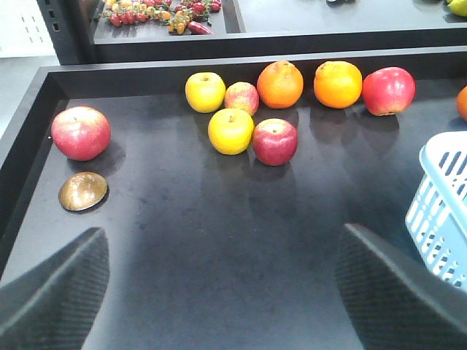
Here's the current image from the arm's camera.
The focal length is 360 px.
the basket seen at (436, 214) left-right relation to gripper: right
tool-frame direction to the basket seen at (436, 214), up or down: down
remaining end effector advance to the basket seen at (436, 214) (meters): 0.276
